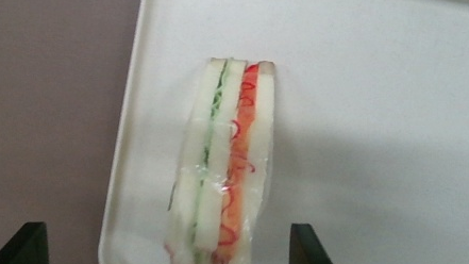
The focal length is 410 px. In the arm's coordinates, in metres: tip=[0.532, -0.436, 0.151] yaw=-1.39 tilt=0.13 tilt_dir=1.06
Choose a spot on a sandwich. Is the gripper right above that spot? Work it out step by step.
Sandwich: at (221, 167)
Spot straight below the gripper: (192, 179)
Gap right in the picture ~ 0.016 m
Gap up in the picture ~ 0.005 m
Picture right, in the arm's axes = (cos(yaw), sin(yaw)) = (cos(-1.39), sin(-1.39)) = (0.180, -0.984)
Picture up, in the arm's axes = (-sin(yaw), cos(yaw)) = (0.984, 0.180)
Move = gap right * picture right + gap up * picture up = 0.016 * (0.180, -0.984) + 0.005 * (0.984, 0.180) = (0.008, -0.015) m
Target = tip + move = (0.532, -0.436) + (0.008, -0.015) = (0.540, -0.451) m
Length of the move = sqrt(0.008**2 + (-0.015)**2) = 0.017 m
Lined up (within 0.02 m)? 0.017 < 0.02, so yes
